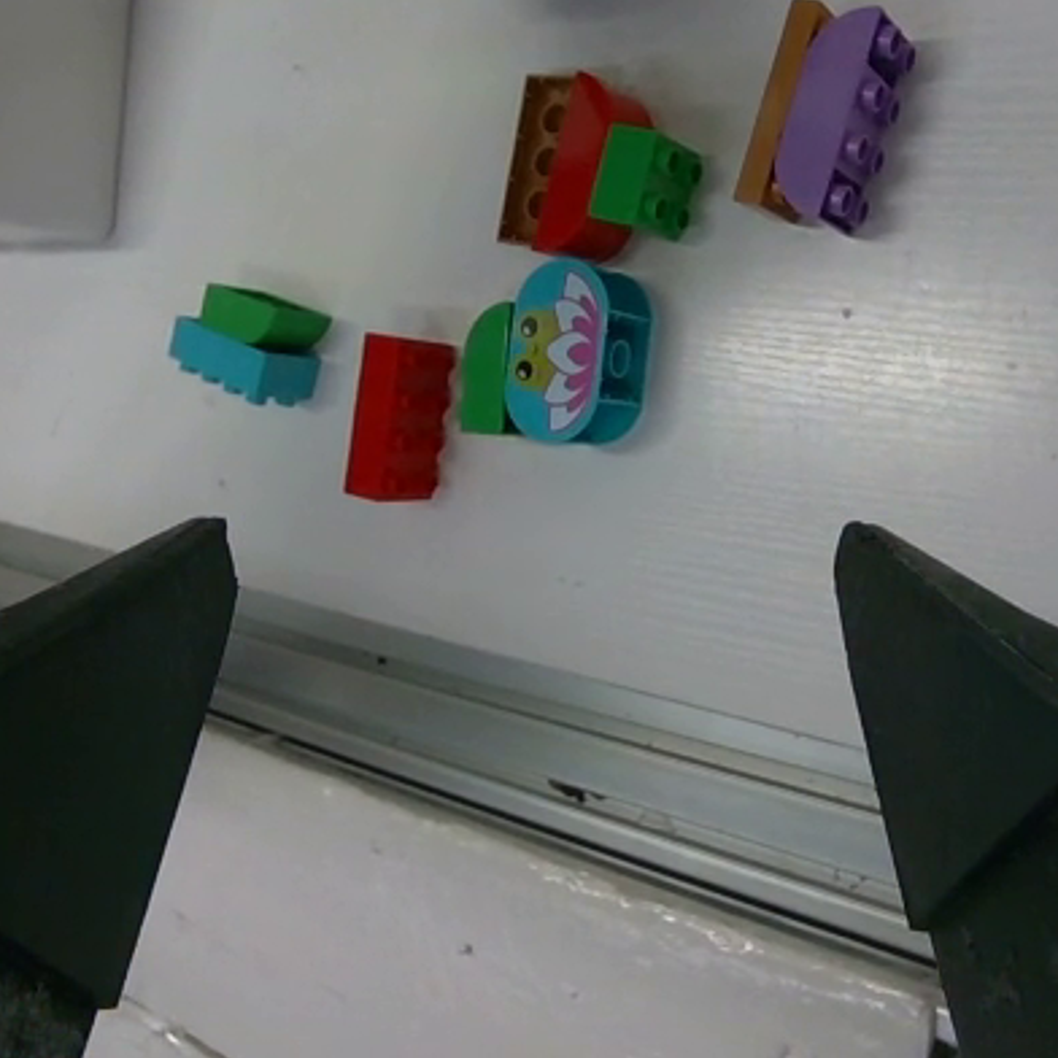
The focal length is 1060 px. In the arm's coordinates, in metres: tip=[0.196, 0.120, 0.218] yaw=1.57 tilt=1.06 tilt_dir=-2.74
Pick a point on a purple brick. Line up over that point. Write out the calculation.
Purple brick: at (846, 109)
Going straight down, the gripper lands at: (941, 513)
Error right in the image ≈ -0.016 m
Error up in the image ≈ 0.117 m
Image right, in the arm's axes = (cos(yaw), sin(yaw)) = (cos(1.57), sin(1.57)) = (0.001, 1.000)
Image up, in the arm's axes = (-sin(yaw), cos(yaw)) = (-1.000, 0.001)
Move = error right × image right + error up × image up = -0.016 × (0.001, 1.000) + 0.117 × (-1.000, 0.001) = (-0.117, -0.016) m
Target = tip + move = (0.196, 0.120) + (-0.117, -0.016) = (0.079, 0.104) m
Distance to move = √((-0.117)² + (-0.016)²) = 0.118 m
Lined up to begin with (within 0.02 m)? 0.118 ≥ 0.02, so no
